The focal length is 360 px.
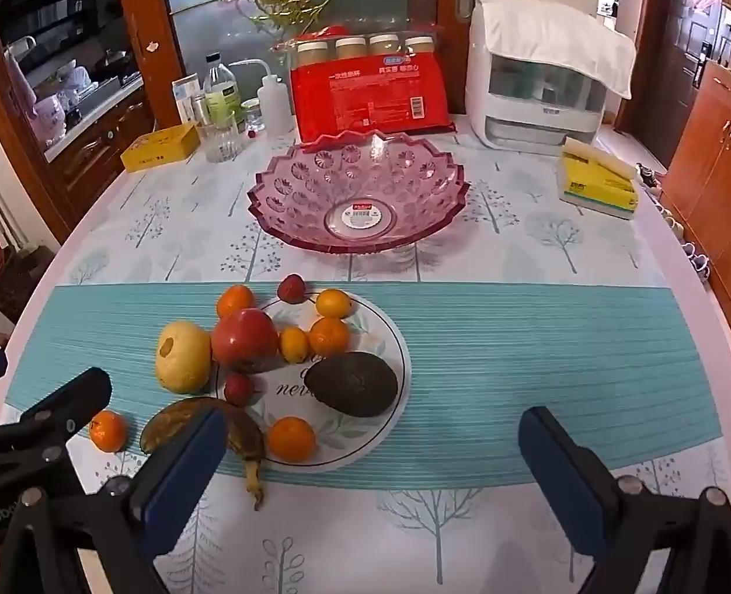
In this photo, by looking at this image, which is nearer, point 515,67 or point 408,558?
point 408,558

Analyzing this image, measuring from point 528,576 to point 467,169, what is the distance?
22.52 inches

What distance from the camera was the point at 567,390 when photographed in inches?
12.23

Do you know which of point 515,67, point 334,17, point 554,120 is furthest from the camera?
point 334,17

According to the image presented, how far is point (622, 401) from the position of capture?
0.961 feet

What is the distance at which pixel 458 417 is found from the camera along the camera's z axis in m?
0.306

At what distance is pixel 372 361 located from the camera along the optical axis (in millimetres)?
301

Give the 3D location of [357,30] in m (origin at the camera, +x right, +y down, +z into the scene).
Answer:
(-0.022, -0.577, 0.612)

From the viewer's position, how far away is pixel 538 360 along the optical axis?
0.335 metres

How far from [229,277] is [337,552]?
0.338 m

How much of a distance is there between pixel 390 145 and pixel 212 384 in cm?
41.2

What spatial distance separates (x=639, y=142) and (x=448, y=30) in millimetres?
2856

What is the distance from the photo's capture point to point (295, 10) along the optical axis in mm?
565

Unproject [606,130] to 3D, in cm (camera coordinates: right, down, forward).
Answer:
(205.6, -145.1, 230.5)

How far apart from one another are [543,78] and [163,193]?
717mm

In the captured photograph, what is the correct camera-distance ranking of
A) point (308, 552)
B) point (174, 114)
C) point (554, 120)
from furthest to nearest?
1. point (174, 114)
2. point (554, 120)
3. point (308, 552)

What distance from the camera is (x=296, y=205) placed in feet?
1.553

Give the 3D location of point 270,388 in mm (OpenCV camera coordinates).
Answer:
(-94, 89, 335)

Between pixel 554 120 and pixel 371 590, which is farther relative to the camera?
pixel 554 120

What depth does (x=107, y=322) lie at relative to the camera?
15.60 inches

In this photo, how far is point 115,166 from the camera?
4.505 ft

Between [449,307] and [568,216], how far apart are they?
275 mm

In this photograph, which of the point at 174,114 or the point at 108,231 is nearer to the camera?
the point at 108,231
